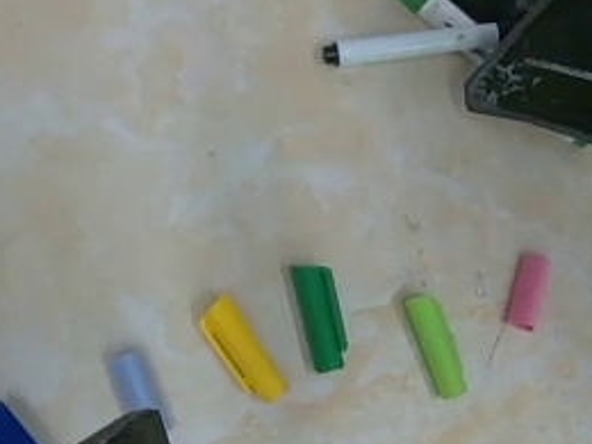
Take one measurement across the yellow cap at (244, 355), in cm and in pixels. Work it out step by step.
Physical size ≈ 4.0 cm
Endpoints: (212, 307), (274, 400)
Size in the image = √((274 − 212)² + (400 − 307)²) = 112 px
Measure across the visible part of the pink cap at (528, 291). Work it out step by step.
Physical size ≈ 3.3 cm
Endpoints: (519, 329), (538, 254)
Size in the image = √((538 − 519)² + (329 − 254)²) = 77 px
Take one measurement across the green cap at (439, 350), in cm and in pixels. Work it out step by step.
Physical size ≈ 4.3 cm
Endpoints: (418, 296), (458, 398)
Size in the image = √((458 − 418)² + (398 − 296)²) = 110 px
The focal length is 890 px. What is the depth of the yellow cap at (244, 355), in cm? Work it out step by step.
Depth = focal length × physical size ÷ size in the image = 890 × 4.0 ÷ 112 = 31.8 cm
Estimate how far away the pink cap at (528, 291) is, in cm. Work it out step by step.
Depth = focal length × physical size ÷ size in the image = 890 × 3.3 ÷ 77 = 38.1 cm
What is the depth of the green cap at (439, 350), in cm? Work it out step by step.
Depth = focal length × physical size ÷ size in the image = 890 × 4.3 ÷ 110 = 34.8 cm
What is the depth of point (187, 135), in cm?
32.8
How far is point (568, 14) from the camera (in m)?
0.312
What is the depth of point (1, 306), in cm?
29.8
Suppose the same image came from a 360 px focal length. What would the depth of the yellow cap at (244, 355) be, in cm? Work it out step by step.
Depth = focal length × physical size ÷ size in the image = 360 × 4.0 ÷ 112 = 12.9 cm
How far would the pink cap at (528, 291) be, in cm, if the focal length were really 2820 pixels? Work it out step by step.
Depth = focal length × physical size ÷ size in the image = 2820 × 3.3 ÷ 77 = 120.9 cm
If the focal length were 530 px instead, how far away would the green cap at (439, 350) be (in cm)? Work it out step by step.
Depth = focal length × physical size ÷ size in the image = 530 × 4.3 ÷ 110 = 20.7 cm
